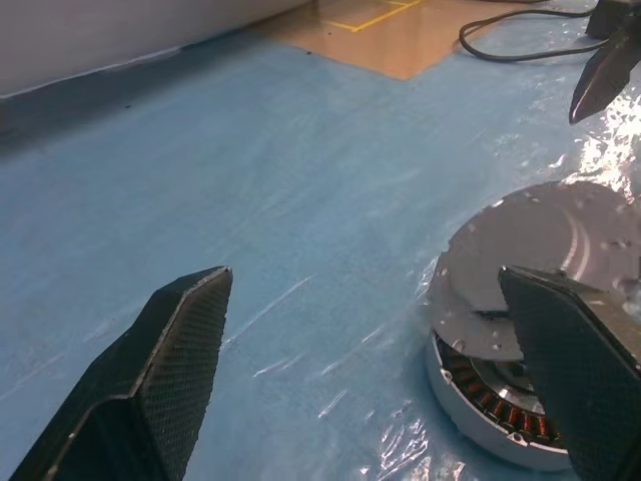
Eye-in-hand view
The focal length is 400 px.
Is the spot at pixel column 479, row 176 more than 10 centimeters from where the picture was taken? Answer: Yes.
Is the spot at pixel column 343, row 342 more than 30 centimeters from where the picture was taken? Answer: No.
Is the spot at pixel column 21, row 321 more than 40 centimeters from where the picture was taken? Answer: No.
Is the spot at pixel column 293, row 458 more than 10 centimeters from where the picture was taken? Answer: Yes.
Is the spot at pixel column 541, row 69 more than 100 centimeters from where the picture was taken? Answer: No.
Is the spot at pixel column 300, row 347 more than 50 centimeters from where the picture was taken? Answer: No.
